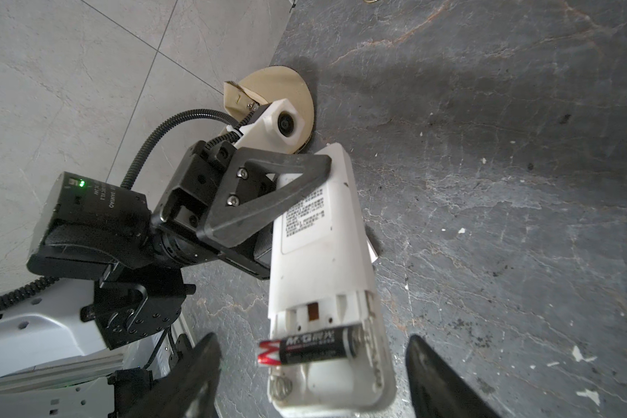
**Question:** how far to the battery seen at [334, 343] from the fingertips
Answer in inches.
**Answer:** 0.4 inches

